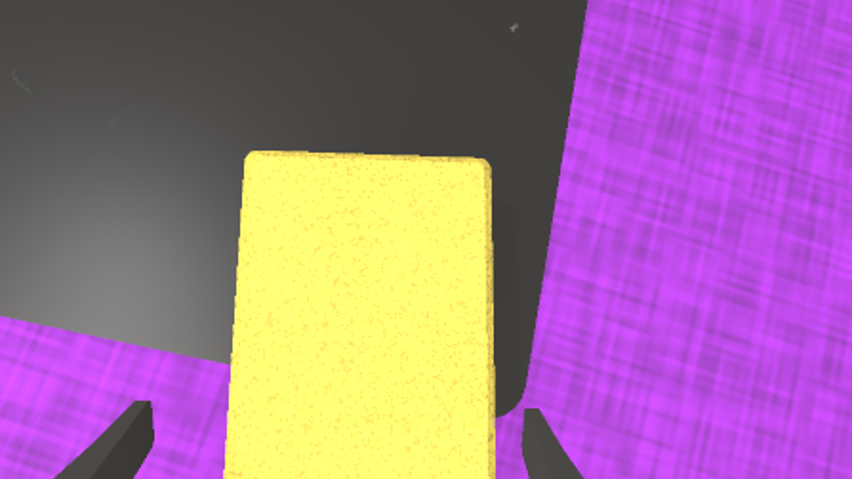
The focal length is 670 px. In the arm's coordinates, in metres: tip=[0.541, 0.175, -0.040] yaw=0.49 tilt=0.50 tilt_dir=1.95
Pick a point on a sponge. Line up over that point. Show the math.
Sponge: at (363, 363)
Going straight down, the gripper lands at: (340, 417)
Offset right in the picture: about 0.005 m
Offset up in the picture: about 0.012 m
Picture right, in the arm's axes = (cos(yaw), sin(yaw)) = (cos(0.49), sin(0.49)) = (0.882, 0.471)
Picture up, in the arm's axes = (-sin(yaw), cos(yaw)) = (-0.471, 0.882)
Move = offset right * picture right + offset up * picture up = 0.005 * (0.882, 0.471) + 0.012 * (-0.471, 0.882) = (-0.001, 0.013) m
New position = tip + move = (0.541, 0.175) + (-0.001, 0.013) = (0.540, 0.188) m
Length of the move = sqrt((-0.001)^2 + 0.013^2) = 0.013 m
Already lined up (within 0.02 m)? 0.013 < 0.02, so yes
